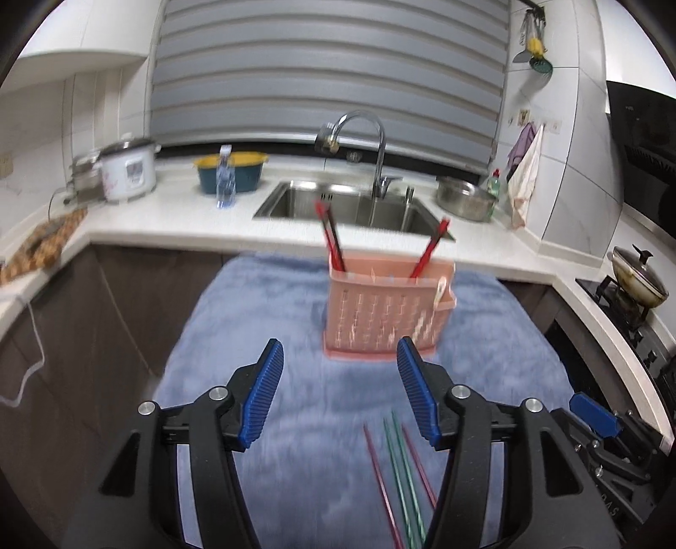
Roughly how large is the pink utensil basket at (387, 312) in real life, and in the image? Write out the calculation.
Real span ≈ 15.8 cm
Edges: (387, 359), (394, 255)
Span in pixels = √((394 − 387)² + (359 − 255)²) = 104 px
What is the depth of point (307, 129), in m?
0.97
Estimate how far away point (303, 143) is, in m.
1.04
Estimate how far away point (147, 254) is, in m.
0.59
